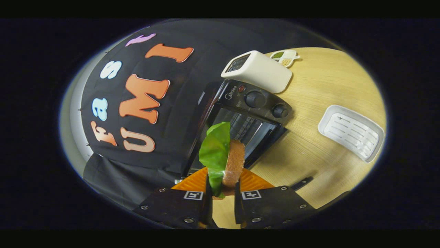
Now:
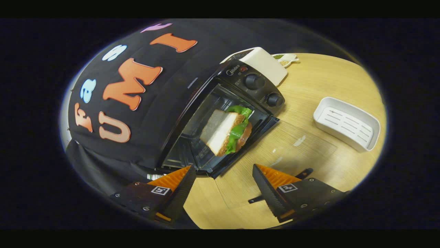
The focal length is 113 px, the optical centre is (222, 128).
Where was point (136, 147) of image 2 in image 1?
[163, 154]
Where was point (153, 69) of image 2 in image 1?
[161, 83]
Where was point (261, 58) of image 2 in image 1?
[260, 63]
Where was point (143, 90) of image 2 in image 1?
[158, 104]
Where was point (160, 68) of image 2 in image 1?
[167, 81]
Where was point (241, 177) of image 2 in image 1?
hidden
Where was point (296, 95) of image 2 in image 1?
[303, 100]
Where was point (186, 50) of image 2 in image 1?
[186, 59]
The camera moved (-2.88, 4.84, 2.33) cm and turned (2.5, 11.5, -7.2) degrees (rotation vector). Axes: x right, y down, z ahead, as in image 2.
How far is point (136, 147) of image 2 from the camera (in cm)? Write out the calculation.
Match in image 1: (163, 154)
Lens distortion: too large to triangulate
Estimated depth: about 61.4 cm
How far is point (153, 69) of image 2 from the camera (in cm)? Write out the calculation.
Match in image 1: (161, 83)
Lens distortion: too large to triangulate
Estimated depth: about 42.5 cm
